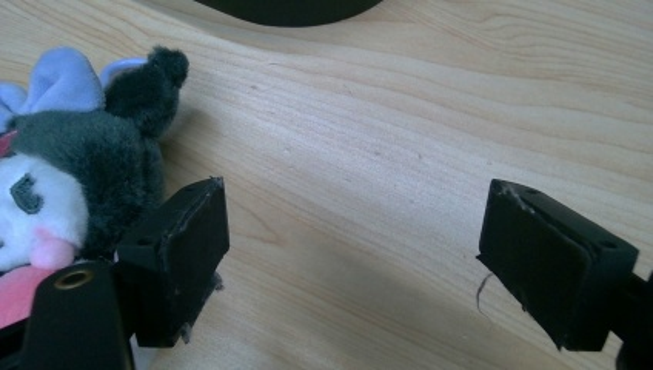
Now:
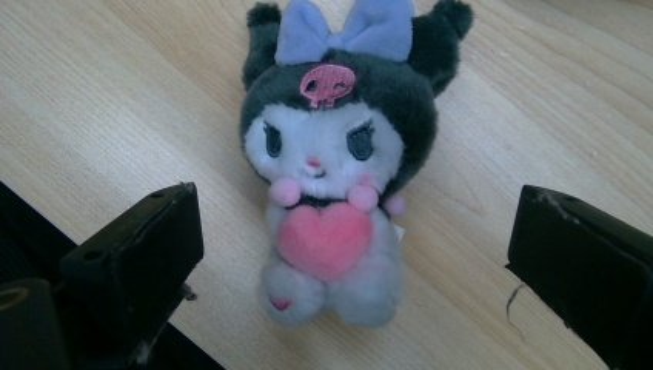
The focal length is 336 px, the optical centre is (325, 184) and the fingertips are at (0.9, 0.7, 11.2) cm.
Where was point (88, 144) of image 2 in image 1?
out of view
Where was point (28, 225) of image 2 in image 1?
out of view
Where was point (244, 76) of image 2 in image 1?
out of view
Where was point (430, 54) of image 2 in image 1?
[130, 98]
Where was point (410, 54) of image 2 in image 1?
[106, 102]
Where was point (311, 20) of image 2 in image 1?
[4, 97]
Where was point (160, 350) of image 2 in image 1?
out of view
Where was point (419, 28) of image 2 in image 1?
[120, 77]
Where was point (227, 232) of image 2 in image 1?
out of view
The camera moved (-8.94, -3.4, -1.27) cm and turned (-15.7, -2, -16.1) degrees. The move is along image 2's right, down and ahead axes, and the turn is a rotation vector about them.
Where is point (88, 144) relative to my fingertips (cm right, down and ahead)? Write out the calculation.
Match in image 1: out of view, so can't triangulate
Depth by eye ≈ 15.4 cm
Right of the camera ≈ -11.0 cm
Down from the camera ≈ -1.9 cm
From the fingertips = (right, down, depth) − fingertips = (-11.0, -1.9, 15.4) − (0.9, 0.7, 11.2) = (-11.9, -2.6, 4.2) cm
Between the fingers? no
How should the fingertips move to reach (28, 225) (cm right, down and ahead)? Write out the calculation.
Match in image 1: out of view, so can't triangulate
Depth by eye ≈ 15.5 cm
Right of the camera ≈ -13.9 cm
Down from the camera ≈ 1.9 cm
From the fingertips = (right, down, depth) − fingertips = (-13.9, 1.9, 15.5) − (0.9, 0.7, 11.2) = (-14.8, 1.2, 4.3) cm
Between the fingers? no
